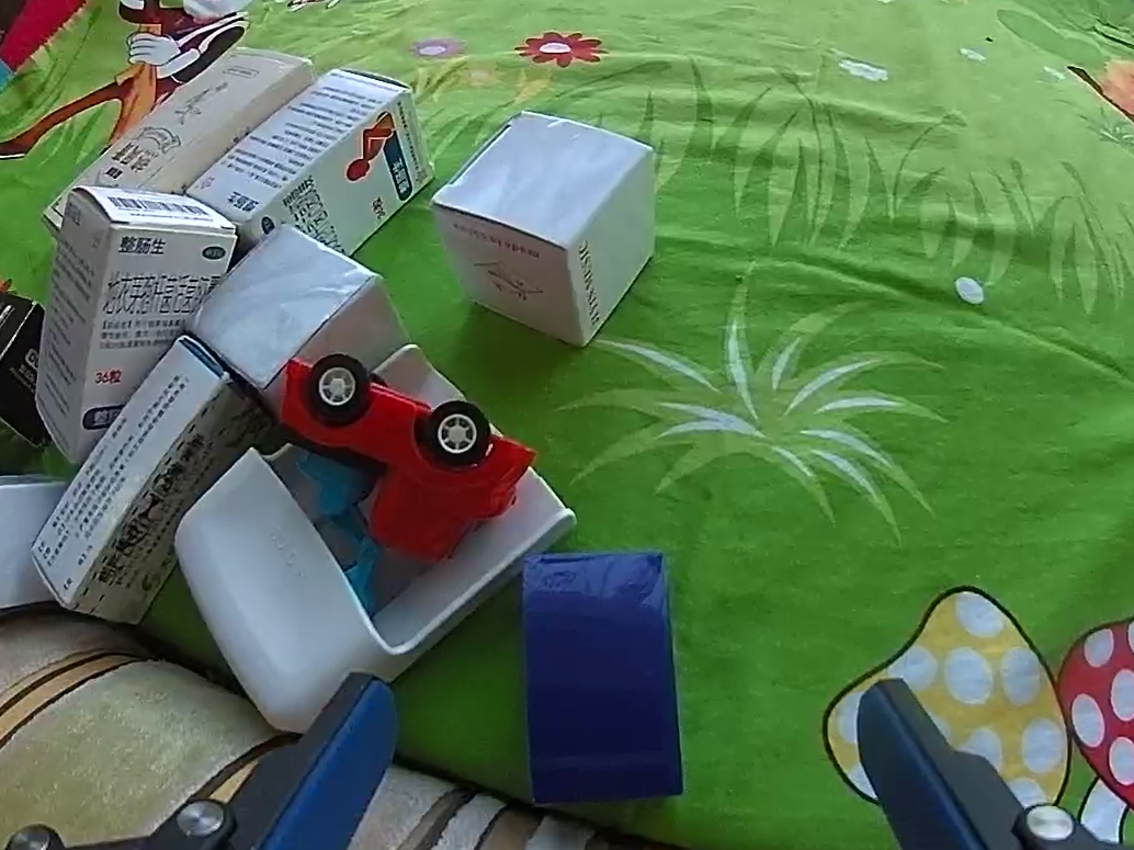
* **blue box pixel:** x=602, y=677
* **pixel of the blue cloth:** Can't see any blue cloth.
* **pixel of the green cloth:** x=948, y=252
